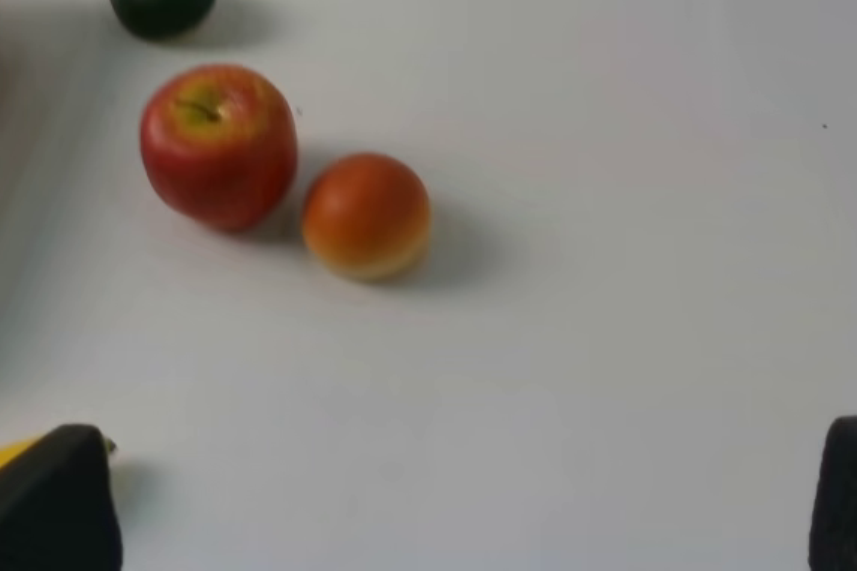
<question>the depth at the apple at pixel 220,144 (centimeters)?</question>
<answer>about 43.9 centimeters</answer>
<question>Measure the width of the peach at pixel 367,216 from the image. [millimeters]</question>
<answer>about 63 millimeters</answer>
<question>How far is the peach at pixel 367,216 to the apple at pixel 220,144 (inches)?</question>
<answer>about 3.1 inches</answer>
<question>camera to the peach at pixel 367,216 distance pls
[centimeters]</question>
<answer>about 43.2 centimeters</answer>
